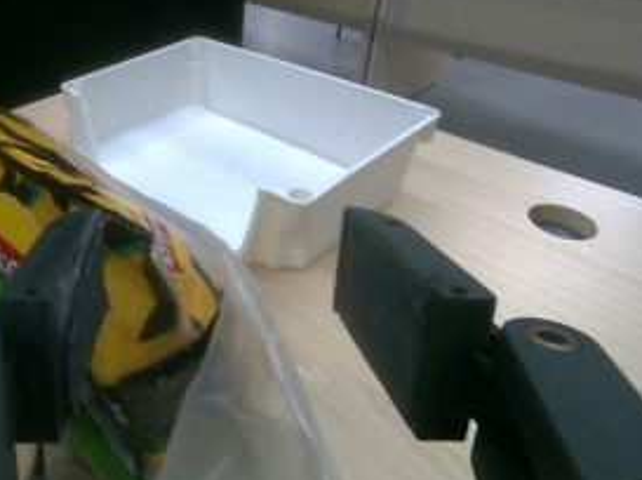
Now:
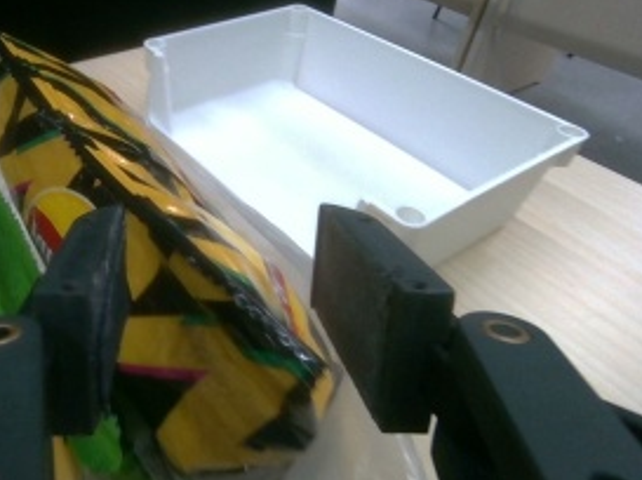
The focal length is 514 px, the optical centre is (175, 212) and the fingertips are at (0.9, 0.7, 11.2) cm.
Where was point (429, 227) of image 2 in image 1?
[315, 202]
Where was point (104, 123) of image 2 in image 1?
[19, 138]
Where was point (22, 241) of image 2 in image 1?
out of view
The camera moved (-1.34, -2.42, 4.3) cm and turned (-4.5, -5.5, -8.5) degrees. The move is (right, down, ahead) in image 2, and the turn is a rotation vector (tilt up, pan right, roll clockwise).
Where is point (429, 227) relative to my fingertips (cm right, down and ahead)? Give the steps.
Match in image 1: (315, 202)
Lens distortion: small
Without the rotation = (315, 202) rotated by (4.5, 5.5, 8.5) degrees = (373, 186)
Disparity in x = 373 - 429 = -56 px
Pixels from centre = 373 - 175 = 198 px
Depth = (focal length × move right - pixels from centre × move ahead) / disparity = (514 × (-1.34) - 198 × 4.3) / (-56) = (-688.76 - 851.4) / (-56) = -1540.16 / (-56) = 27.5 cm
Right of the camera = (x - centre x) × depth / focal length = (429 - 175) × 27.5 / 514 = 13.6 cm
Down from the camera = (y - centre y) × depth / focal length = (227 - 212) × 27.5 / 514 = 0.8 cm
Offset = (right, down, depth) - fingertips = (13.6, 0.8, 27.5) - (0.9, 0.7, 11.2) = (12.7, 0.1, 16.3) cm
Would the fingertips close on that exact spot? no
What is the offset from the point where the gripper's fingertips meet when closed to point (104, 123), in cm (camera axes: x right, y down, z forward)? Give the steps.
Match in image 1: (19, 138)
Lens distortion: small
Without the rotation = (19, 138) rotated by (4.5, 5.5, 8.5) degrees = (85, 80)
Disparity in y = 80 - 123 = -43 px
Pixels from centre = 80 - 212 = -132 px
Depth = (focal length × move down - pixels from centre × move ahead) / disparity = (514 × (-2.42) - (-132) × 4.3) / (-43) = (-1243.88 - (-567.6)) / (-43) = -676.28 / (-43) = 15.7 cm
Right of the camera = (x - centre x) × depth / focal length = (104 - 175) × 15.7 / 514 = -2.2 cm
Down from the camera = (y - centre y) × depth / focal length = (123 - 212) × 15.7 / 514 = -2.7 cm
Offset = (right, down, depth) - fingertips = (-2.2, -2.7, 15.7) - (0.9, 0.7, 11.2) = (-3.1, -3.4, 4.5) cm
Would the fingertips close on that exact spot? no
